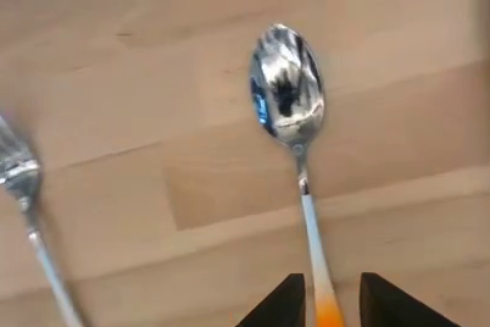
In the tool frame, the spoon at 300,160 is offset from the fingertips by 0.006m left, 0.018m up and 0.098m forward.
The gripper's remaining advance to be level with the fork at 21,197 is 0.107m.
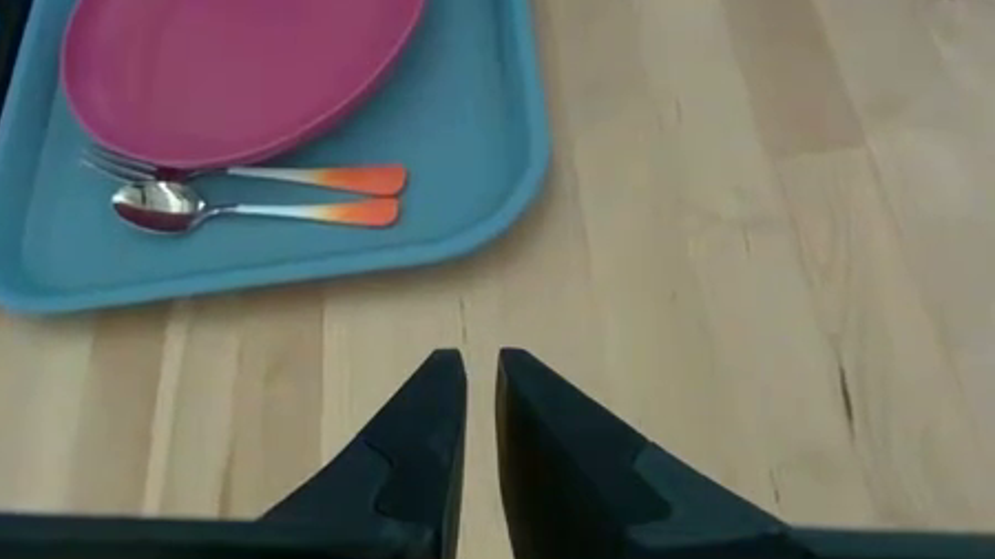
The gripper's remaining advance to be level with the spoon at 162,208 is 0.303m.
